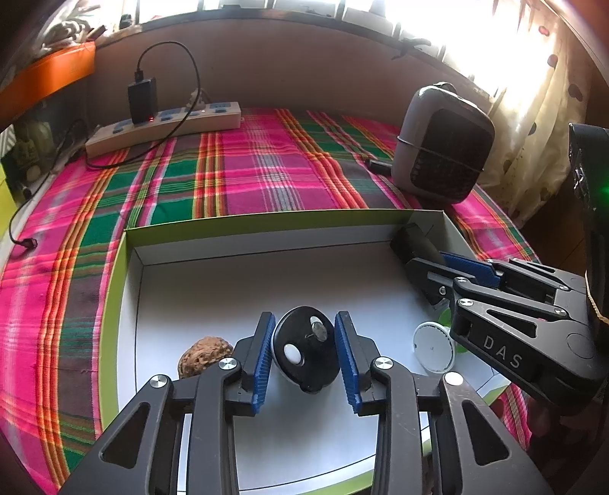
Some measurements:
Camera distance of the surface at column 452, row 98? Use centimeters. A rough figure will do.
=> The camera is 16 cm from the surface at column 452, row 98.
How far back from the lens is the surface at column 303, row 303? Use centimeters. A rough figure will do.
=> Its depth is about 14 cm.
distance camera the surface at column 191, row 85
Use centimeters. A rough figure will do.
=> It's 32 cm away.
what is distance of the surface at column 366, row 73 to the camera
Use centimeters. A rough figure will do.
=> 37 cm, roughly.
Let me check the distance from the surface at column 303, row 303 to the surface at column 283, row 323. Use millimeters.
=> Close to 40 mm.
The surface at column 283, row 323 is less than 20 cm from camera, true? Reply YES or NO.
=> YES
